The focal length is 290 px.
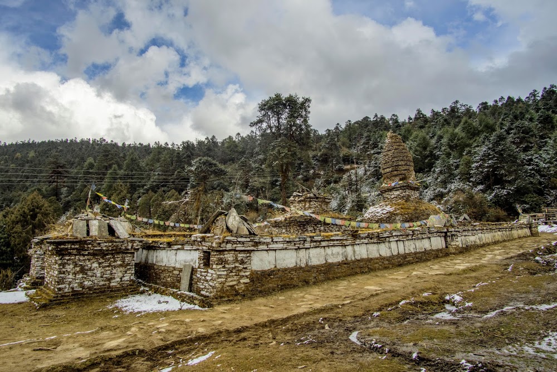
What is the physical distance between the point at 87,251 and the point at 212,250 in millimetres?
3942

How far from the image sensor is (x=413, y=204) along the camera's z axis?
17.4 metres

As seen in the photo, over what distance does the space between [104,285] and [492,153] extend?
35.7 metres

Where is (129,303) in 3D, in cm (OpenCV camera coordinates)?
(-387, 306, 758)

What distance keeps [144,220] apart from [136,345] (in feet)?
45.1

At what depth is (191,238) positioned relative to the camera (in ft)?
25.4

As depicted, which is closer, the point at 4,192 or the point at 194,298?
the point at 194,298

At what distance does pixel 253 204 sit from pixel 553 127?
143ft

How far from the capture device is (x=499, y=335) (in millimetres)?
3979

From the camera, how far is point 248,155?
59688 millimetres

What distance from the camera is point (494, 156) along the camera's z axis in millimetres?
30453

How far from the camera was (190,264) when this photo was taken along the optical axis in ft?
25.6

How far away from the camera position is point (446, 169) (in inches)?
1501

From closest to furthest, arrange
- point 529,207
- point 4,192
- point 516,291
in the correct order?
point 516,291 → point 529,207 → point 4,192

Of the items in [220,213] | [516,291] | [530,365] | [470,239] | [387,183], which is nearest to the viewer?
[530,365]

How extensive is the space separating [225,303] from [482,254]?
38.1 ft

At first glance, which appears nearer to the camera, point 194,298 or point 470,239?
point 194,298

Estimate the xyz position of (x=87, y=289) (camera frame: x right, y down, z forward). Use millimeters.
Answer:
(-5234, 2834, 7977)

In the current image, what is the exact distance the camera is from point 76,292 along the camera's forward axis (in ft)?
25.7

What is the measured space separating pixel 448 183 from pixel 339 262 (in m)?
34.3

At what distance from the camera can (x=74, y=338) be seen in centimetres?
512

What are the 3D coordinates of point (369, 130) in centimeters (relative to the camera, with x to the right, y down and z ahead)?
(2194, -1350, 7069)
